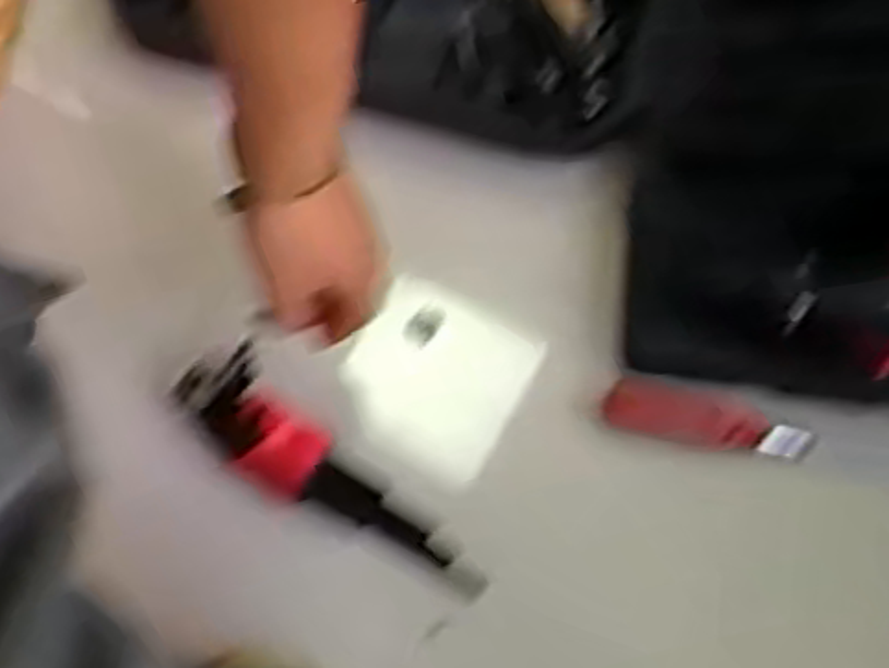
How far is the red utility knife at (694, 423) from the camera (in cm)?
65.7
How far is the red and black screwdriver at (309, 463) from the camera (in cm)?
64.6
